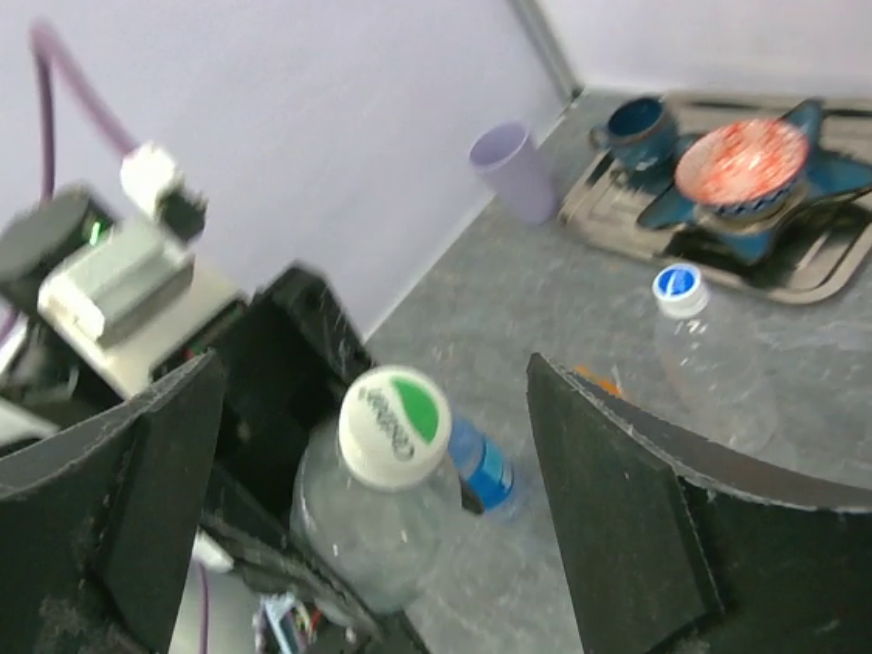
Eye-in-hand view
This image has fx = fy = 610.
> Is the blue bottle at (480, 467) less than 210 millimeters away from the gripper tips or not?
No.
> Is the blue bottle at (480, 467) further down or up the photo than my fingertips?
Down.
